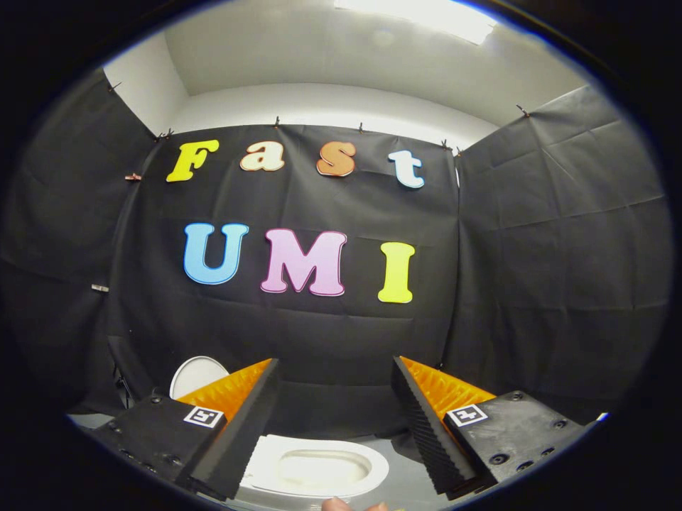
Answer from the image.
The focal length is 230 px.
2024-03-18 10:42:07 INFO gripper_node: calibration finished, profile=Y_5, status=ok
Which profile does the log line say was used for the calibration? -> Y_5
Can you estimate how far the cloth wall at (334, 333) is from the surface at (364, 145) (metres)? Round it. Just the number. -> 1.14
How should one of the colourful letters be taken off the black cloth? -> Grip its edge and peel gently, without tugging the cloth
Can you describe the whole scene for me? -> A two-jawed gripper with orange and black fingers reaches into a space hung with black cloth. Colourful letters are fixed to the cloth in two rows, and a white toilet-like object sits below, between the jaws. The pale ceiling has a bright light at the top.
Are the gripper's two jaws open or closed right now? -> Open, with a wide gap
